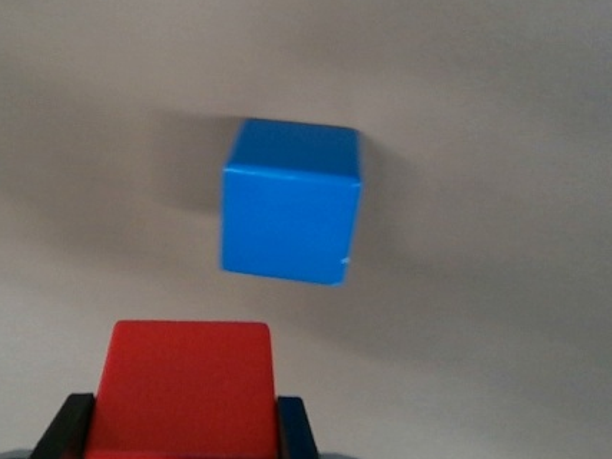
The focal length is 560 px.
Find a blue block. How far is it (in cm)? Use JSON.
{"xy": [290, 178], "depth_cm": 19.9}
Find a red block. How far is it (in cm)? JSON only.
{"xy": [182, 436], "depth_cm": 14.3}
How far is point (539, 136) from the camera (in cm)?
22.2
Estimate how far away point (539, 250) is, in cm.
24.7
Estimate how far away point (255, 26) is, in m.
0.219
